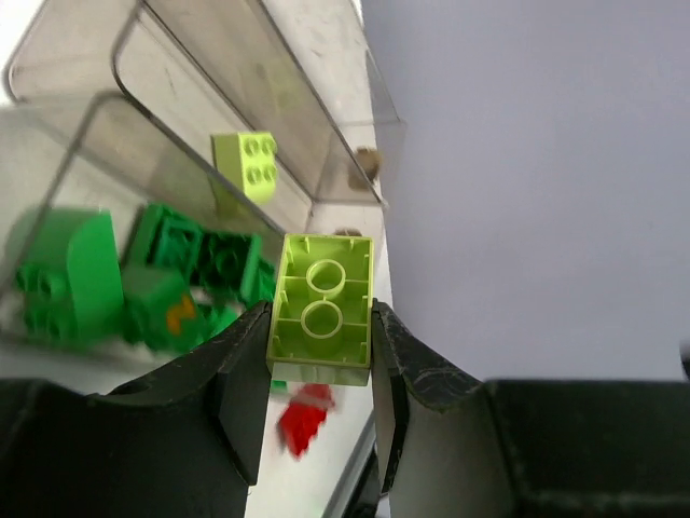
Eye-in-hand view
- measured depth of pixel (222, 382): 8.0 centimetres
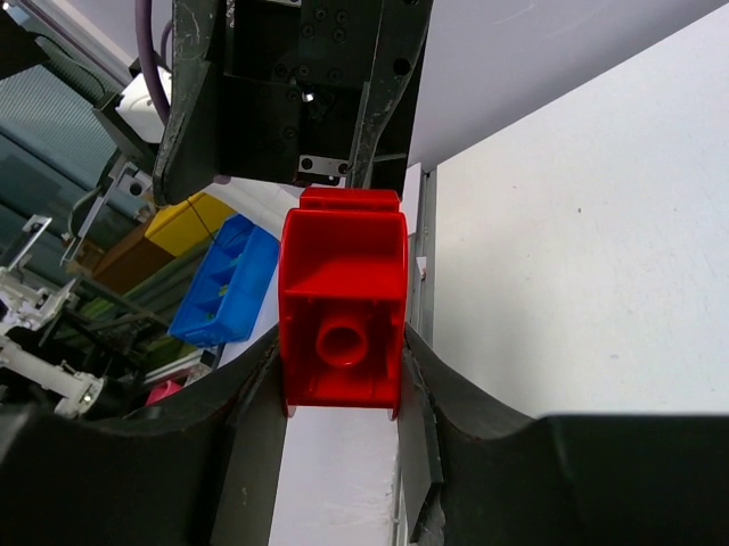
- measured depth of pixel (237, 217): 110.9 centimetres
